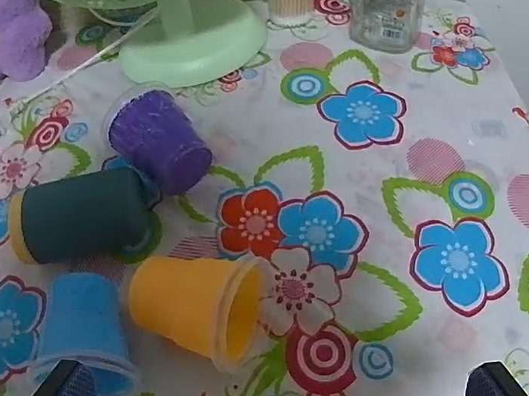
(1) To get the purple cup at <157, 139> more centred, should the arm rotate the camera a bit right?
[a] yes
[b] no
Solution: b
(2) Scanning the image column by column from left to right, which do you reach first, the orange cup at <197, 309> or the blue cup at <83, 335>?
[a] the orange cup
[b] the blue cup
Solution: b
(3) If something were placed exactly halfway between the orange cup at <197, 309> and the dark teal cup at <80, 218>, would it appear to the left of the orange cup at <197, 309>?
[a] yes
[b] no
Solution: a
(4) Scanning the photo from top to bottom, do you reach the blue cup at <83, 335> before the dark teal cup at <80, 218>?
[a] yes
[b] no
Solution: b
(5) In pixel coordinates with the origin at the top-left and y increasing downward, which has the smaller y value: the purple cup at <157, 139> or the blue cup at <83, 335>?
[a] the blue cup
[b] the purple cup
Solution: b
